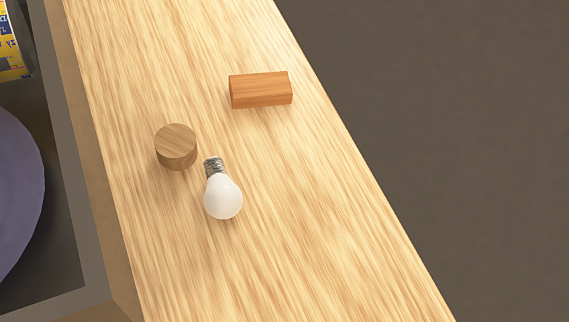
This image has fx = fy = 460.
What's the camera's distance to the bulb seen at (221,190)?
around 35.2 cm
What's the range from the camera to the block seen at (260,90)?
around 42.2 cm
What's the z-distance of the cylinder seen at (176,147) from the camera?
around 37.8 cm
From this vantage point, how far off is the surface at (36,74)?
around 42.3 cm
